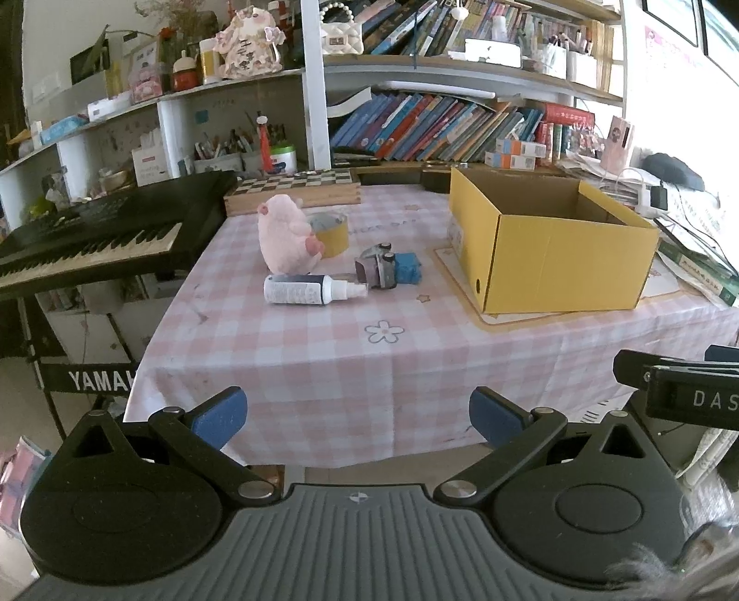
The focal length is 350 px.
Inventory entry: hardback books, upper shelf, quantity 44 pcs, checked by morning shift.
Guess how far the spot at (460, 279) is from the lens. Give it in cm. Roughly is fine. Depth: 44cm.
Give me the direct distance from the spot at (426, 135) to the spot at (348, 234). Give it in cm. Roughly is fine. It comes to 49cm.
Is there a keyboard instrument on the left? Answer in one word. Yes
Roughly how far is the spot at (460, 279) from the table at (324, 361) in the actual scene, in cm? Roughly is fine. Just about 22cm.
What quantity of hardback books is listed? The entry lists 44 pcs of hardback books.
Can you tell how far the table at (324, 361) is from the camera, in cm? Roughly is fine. The depth is 33cm.
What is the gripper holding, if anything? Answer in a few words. Nothing
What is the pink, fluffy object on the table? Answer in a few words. A stuffed toy
